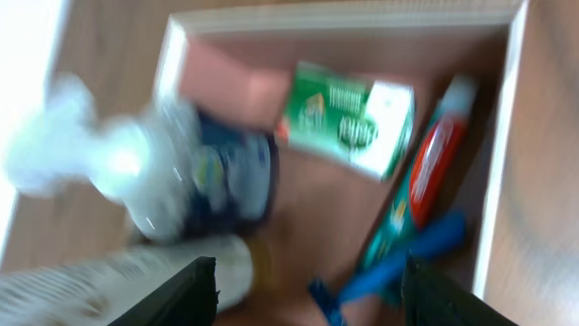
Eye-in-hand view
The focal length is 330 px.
sensor-to-point (x=79, y=72) distance: 42.6 cm
point (x=348, y=34) distance from point (x=491, y=167): 9.6 cm
distance from camera to point (x=491, y=167): 12.0 cm
